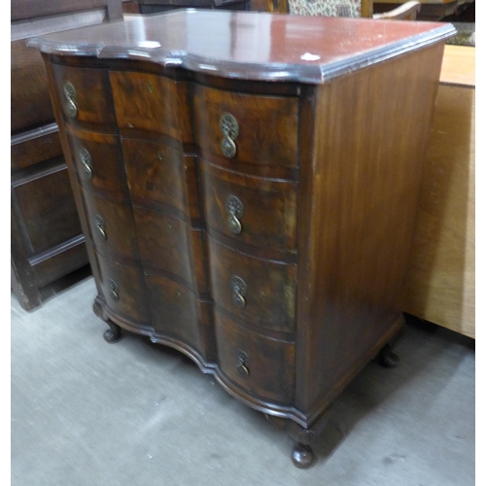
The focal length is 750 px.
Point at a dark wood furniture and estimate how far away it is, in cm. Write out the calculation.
Pixel: (250, 190)
Endpoints: (184, 11), (308, 462)
Size in pixels = √((308 - 184)² + (462 - 11)²) = 468 px
Physical size ≈ 88.0 cm
Depth = focal length · physical size / size in pixels = 750 · 88.0 / 468 = 141.0 cm
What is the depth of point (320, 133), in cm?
121.5
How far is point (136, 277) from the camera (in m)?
1.697
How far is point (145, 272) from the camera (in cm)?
166.7
